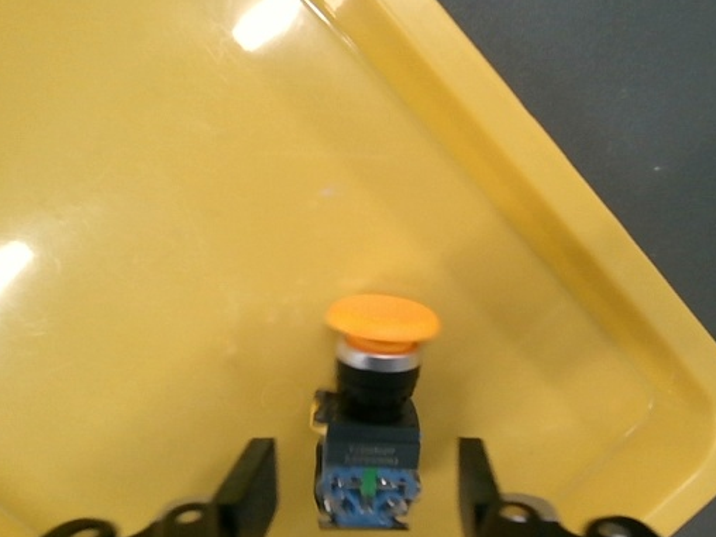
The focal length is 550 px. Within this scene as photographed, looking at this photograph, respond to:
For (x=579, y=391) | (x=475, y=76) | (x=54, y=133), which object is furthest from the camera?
(x=579, y=391)

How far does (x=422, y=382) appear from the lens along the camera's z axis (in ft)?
0.703

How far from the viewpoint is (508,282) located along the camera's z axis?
0.209 m

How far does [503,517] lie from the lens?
0.110m

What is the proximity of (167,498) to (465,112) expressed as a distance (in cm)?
18.5

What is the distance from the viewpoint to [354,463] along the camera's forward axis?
187mm

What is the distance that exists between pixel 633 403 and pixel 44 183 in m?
0.242

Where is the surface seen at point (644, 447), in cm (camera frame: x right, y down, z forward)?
(11.9, 7.4, 21.6)

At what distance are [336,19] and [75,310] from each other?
0.141 metres

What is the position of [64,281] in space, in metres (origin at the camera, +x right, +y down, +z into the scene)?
(-0.106, 0.005, 0.203)

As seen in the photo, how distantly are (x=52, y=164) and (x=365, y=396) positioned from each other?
0.136m

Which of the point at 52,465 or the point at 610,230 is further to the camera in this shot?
the point at 52,465

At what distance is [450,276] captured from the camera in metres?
0.208

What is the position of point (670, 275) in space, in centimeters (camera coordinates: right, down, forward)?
(12.7, 0.3, 21.4)

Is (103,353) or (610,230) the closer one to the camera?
(610,230)

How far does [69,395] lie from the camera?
0.210 meters

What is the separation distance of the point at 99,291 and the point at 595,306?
18.8 centimetres

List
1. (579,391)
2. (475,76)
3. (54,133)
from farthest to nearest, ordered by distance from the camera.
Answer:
(579,391) > (54,133) > (475,76)

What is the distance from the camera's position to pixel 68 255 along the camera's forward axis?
0.201 m

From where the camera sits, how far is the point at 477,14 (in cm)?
19.6

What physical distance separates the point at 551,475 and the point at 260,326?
0.137m

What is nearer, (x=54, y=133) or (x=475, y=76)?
(x=475, y=76)

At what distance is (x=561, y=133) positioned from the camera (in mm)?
203
